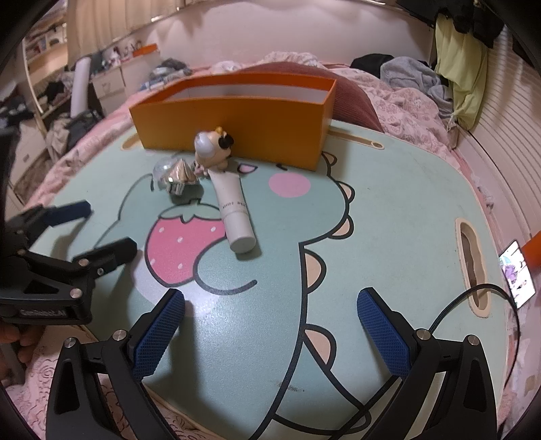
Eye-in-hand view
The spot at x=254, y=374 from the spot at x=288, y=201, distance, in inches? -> 4.9 inches
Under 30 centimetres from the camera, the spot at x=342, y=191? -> Yes
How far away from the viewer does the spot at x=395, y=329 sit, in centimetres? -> 6.7 centimetres
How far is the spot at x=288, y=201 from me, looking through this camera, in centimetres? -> 16.5 centimetres
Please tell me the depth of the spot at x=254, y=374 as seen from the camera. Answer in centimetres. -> 9.0 centimetres
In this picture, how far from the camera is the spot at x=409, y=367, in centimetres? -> 5.1 centimetres
